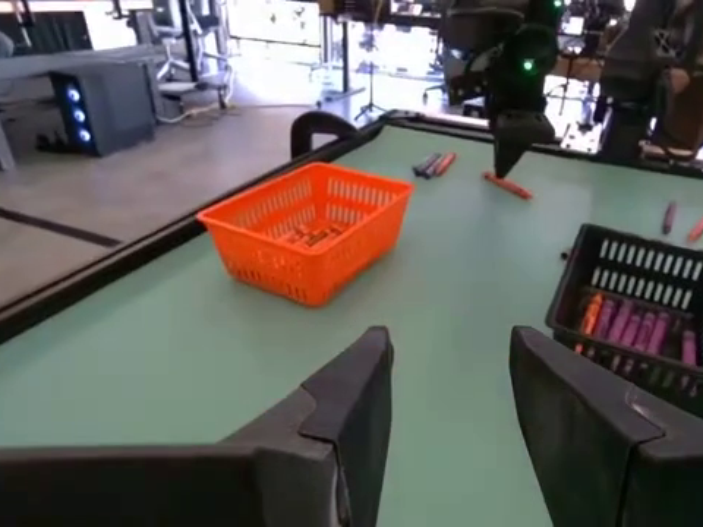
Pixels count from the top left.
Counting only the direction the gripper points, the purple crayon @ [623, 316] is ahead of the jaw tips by 23 centimetres.
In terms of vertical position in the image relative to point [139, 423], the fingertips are further up.
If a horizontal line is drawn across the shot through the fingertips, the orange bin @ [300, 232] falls above it.
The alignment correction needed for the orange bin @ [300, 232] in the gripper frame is 12 centimetres left and 7 centimetres down.
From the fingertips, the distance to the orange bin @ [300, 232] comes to 37 centimetres.
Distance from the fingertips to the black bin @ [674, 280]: 34 centimetres.
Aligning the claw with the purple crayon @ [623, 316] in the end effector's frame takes 16 centimetres right and 11 centimetres down.
